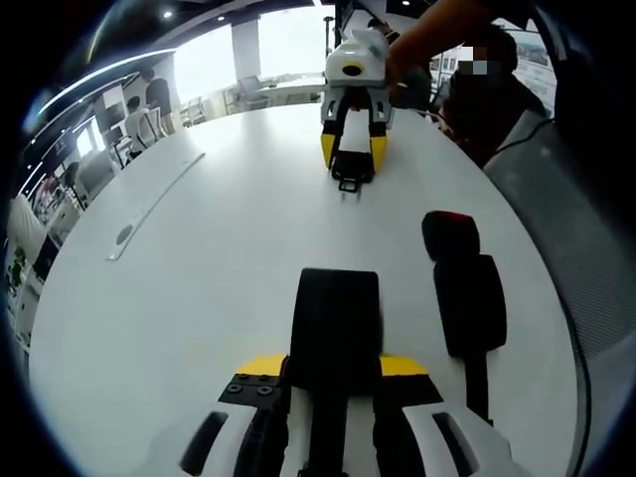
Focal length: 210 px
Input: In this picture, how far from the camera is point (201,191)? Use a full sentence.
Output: Point (201,191) has a depth from the camera of 26.2 cm.
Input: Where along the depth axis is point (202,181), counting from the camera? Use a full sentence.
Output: From the lens, point (202,181) is about 28.1 cm away.
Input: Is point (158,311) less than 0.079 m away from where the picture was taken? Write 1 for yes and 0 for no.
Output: 0
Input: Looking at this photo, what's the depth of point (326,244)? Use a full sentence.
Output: The camera sees point (326,244) at a depth of 18.7 cm.
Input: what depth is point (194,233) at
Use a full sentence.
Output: Point (194,233) appears at a camera distance of 20.4 cm.
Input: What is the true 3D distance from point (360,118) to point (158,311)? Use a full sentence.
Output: A straight line from point (360,118) to point (158,311) would be 57.4 cm long.
